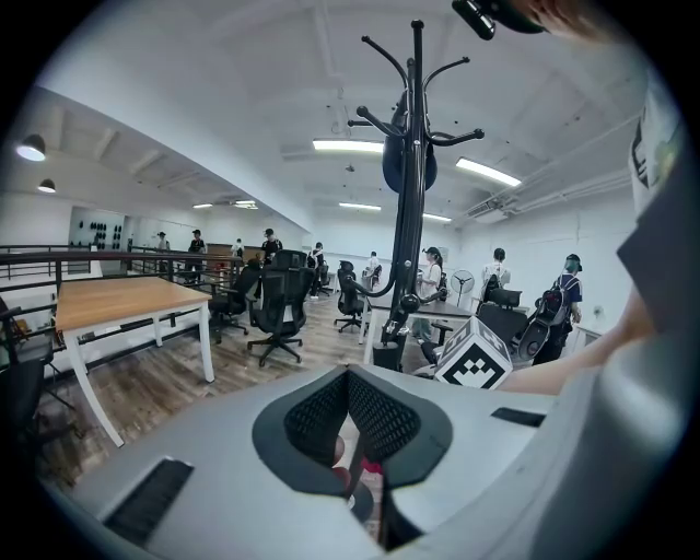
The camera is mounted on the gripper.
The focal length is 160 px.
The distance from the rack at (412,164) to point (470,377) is 37 centimeters.
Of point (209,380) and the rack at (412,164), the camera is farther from point (209,380).
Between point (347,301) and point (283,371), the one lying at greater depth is point (347,301).
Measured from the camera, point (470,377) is 15 centimeters away.
